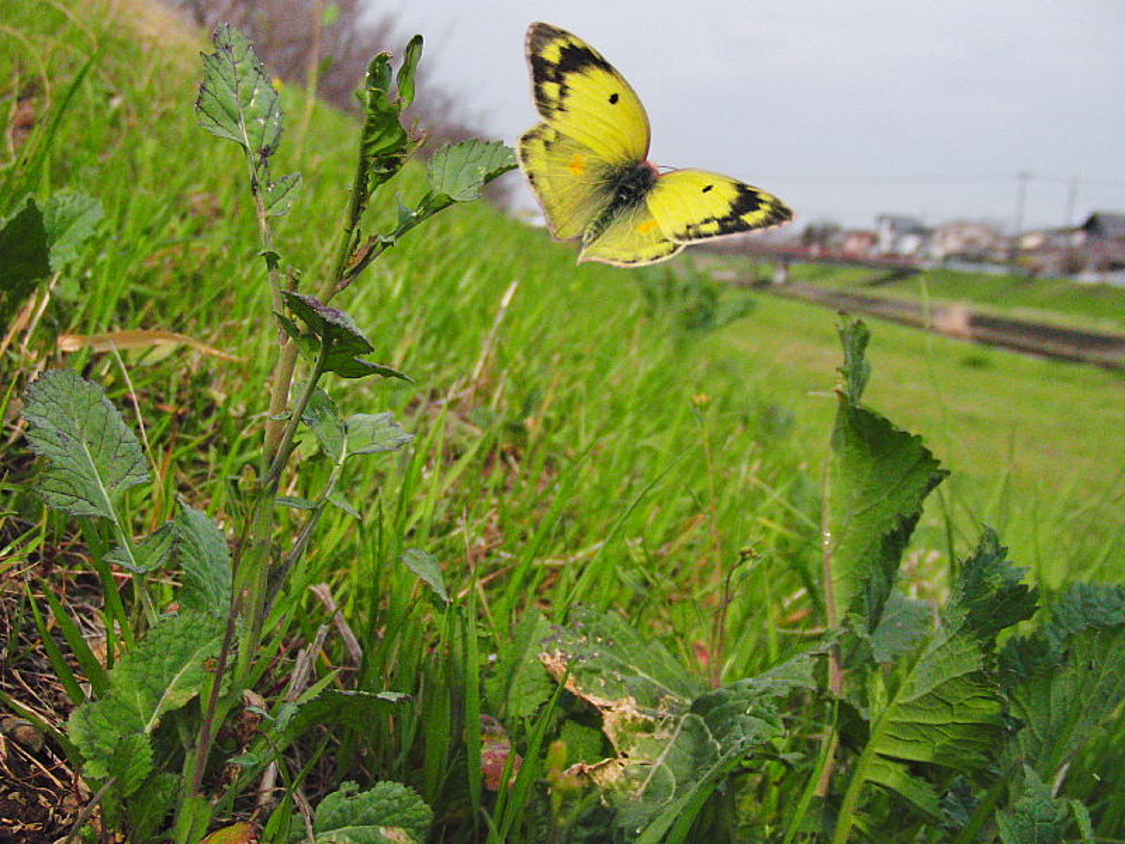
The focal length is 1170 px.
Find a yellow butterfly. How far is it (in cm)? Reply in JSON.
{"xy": [618, 165], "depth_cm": 20.3}
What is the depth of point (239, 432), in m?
0.254
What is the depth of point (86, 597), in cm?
20.0
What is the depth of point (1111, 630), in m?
0.186
